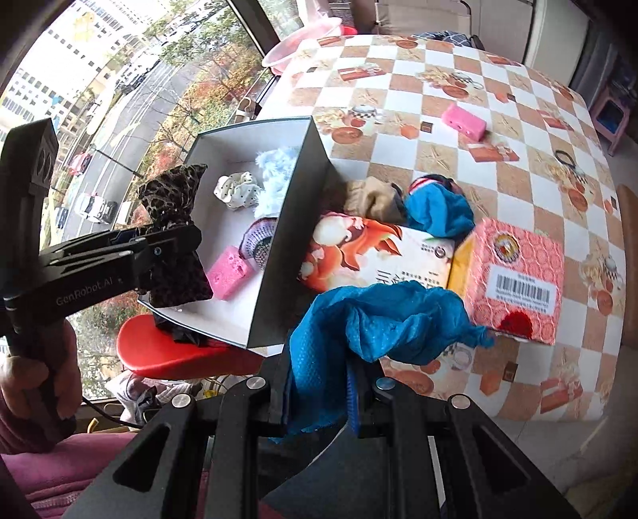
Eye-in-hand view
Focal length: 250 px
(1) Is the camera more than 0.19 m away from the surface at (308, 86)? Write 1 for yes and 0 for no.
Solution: 1
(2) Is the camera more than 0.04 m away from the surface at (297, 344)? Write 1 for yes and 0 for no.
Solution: 1
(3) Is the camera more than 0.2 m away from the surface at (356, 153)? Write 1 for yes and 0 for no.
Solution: 1
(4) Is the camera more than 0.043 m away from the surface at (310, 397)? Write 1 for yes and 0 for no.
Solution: 1
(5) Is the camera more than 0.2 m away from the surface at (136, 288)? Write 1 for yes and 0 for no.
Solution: 0
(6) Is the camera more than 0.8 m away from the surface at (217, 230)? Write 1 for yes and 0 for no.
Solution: 0
